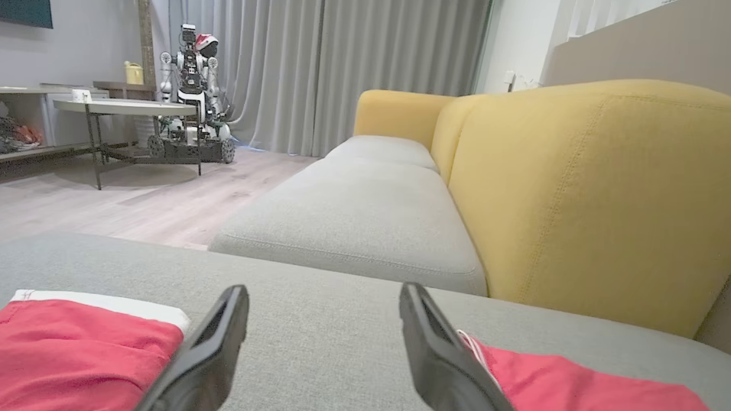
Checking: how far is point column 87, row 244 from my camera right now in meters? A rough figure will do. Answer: Around 0.5 meters.
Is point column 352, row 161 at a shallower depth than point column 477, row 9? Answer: Yes.
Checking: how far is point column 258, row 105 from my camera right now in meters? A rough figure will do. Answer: Estimated at 3.6 meters.
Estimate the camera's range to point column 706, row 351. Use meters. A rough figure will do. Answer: I'd estimate 0.5 meters.
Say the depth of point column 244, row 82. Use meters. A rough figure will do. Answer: Roughly 3.6 meters.
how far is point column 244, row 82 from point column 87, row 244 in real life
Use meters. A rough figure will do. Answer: My estimate is 3.4 meters.
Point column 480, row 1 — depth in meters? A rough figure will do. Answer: It's roughly 3.3 meters from the lens.
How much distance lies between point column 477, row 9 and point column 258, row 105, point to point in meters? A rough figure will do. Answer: That's roughly 2.1 meters.
